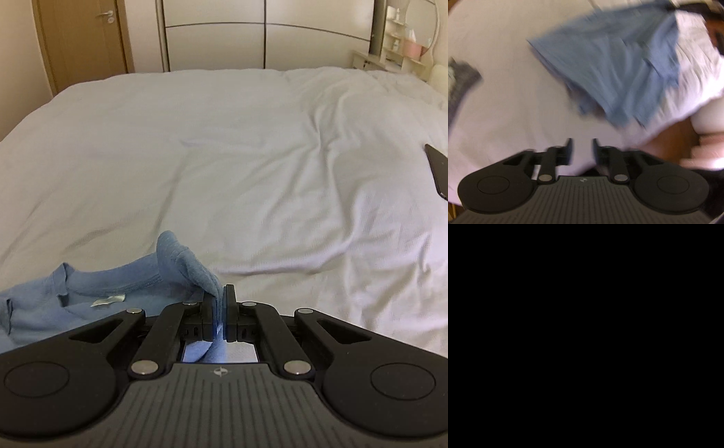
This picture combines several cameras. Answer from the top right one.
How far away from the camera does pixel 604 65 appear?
243 millimetres

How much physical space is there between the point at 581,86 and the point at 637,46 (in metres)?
0.189

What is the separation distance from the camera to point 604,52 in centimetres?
25.3

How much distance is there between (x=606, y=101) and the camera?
0.222 metres

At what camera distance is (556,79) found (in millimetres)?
226

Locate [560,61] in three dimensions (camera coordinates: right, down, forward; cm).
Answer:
(-4.6, -9.7, 23.3)

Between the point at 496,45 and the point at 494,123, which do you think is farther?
the point at 496,45

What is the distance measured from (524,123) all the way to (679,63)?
0.446m

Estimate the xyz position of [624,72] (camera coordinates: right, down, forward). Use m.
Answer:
(0.083, -0.080, 0.247)

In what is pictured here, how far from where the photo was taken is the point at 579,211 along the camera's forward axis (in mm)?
40

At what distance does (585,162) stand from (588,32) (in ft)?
0.930

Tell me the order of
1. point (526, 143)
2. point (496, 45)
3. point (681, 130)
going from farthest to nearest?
1. point (681, 130)
2. point (496, 45)
3. point (526, 143)

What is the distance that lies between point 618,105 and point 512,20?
15.34 inches

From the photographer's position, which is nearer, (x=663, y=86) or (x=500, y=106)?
(x=500, y=106)

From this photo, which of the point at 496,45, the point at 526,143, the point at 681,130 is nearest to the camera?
the point at 526,143

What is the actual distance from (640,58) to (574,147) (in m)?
0.243

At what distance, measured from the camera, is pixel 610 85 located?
0.234 meters

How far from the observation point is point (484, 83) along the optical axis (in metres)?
0.213

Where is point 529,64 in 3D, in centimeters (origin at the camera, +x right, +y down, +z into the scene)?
(-10.9, -9.4, 22.9)

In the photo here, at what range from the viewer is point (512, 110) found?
206 mm

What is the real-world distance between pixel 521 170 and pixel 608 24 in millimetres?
370

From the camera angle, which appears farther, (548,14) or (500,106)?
(548,14)

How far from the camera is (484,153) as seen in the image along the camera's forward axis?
17.8 centimetres
